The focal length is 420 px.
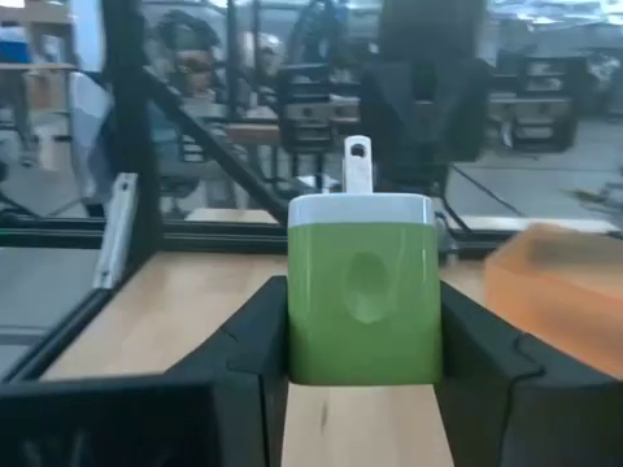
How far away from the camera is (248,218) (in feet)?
2.157

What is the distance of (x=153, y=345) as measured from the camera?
1.279ft

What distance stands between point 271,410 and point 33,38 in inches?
186.25

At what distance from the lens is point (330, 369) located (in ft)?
0.273

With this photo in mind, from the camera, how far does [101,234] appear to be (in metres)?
0.587

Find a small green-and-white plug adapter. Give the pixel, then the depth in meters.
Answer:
(366, 309), 0.085 meters

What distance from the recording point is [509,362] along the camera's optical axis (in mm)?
65

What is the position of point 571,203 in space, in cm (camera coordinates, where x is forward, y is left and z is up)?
(338.7, -214.3, 25.1)

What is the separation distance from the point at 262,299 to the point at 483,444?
0.162ft

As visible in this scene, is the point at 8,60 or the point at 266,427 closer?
the point at 266,427

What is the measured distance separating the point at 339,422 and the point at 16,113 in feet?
14.998

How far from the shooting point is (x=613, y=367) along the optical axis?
0.359m

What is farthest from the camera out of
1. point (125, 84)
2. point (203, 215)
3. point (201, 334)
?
point (203, 215)

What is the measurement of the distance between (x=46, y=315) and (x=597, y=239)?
627mm

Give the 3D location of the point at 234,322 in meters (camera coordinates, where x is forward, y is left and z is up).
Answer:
(0.078, 0.014, -0.016)

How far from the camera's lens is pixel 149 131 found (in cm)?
53.1

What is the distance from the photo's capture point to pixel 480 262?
1.888 feet

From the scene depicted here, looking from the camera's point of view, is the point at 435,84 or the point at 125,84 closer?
the point at 435,84
